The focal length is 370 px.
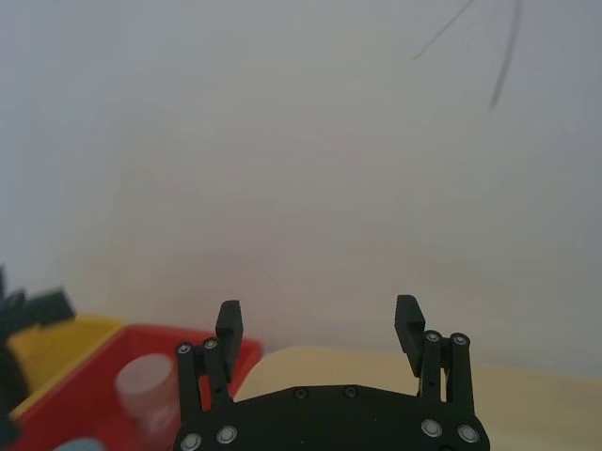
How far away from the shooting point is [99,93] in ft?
1.405

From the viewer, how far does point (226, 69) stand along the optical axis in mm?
382

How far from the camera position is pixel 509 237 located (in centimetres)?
37.0

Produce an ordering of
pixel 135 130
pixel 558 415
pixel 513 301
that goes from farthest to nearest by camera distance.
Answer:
pixel 135 130
pixel 513 301
pixel 558 415

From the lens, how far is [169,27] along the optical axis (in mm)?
382

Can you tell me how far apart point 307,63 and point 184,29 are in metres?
0.134

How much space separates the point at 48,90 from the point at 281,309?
39.0cm

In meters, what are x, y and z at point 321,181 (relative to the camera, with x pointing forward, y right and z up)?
(0.397, 0.021, 0.046)

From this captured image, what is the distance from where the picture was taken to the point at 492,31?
31.5cm

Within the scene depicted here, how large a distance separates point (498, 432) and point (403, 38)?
15.15 inches

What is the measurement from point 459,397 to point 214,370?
8.5cm

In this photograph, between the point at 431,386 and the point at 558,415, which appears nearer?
the point at 431,386

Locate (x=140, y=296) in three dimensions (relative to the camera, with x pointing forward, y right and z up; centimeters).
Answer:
(52.1, -22.6, -10.1)

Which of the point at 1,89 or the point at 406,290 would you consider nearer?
the point at 406,290

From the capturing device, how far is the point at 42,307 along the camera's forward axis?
25.7cm

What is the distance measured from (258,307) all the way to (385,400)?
1.256 feet

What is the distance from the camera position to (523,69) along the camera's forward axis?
31.9cm

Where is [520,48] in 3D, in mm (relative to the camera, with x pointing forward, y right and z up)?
(314, 188, 151)

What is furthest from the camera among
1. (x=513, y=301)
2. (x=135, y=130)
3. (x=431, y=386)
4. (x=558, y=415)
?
(x=135, y=130)

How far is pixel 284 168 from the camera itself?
40.3 cm

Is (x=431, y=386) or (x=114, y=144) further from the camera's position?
(x=114, y=144)

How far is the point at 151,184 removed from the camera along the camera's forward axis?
1.480ft

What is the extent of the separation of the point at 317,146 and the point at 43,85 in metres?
0.344
